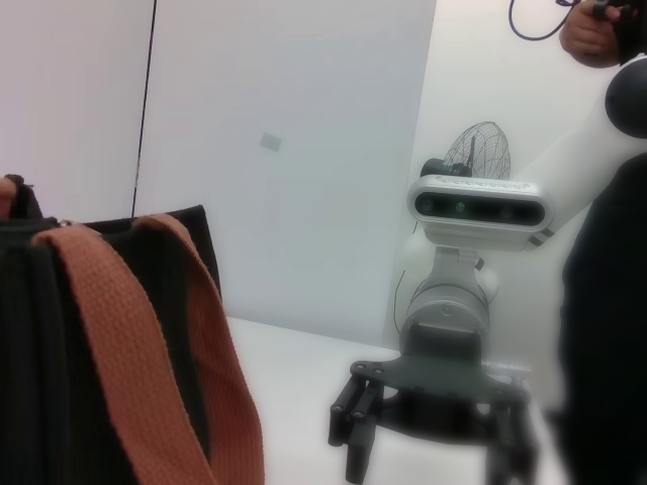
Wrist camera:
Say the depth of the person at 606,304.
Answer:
about 105.4 cm
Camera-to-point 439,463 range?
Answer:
about 58.6 cm
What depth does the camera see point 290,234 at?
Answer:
about 89.0 cm
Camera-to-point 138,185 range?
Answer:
about 90.1 cm
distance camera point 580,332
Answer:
about 110.9 cm
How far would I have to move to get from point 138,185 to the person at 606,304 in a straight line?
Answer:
about 78.9 cm
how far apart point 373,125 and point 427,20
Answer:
about 15.3 cm
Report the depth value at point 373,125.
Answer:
about 85.2 cm
